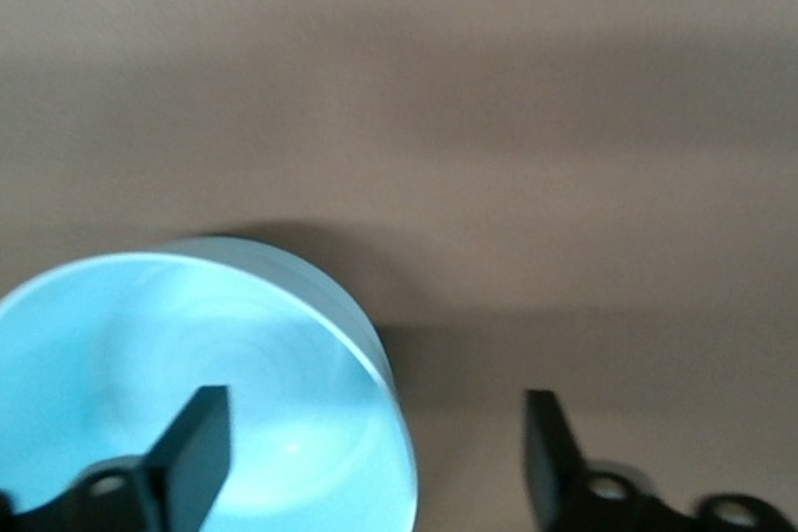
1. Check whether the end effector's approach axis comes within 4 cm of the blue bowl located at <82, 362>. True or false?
false
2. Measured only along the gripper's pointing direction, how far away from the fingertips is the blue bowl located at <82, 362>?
~0.027 m
